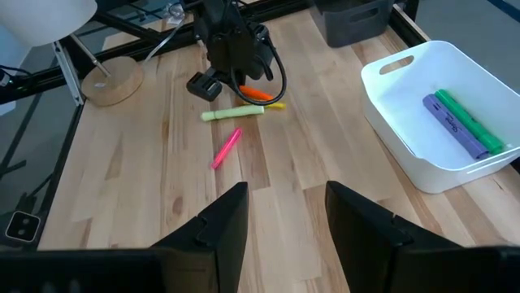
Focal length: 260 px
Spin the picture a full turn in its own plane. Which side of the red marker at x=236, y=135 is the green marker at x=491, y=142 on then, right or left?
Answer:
right
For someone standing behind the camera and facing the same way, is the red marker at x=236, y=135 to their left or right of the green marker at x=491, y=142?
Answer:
left
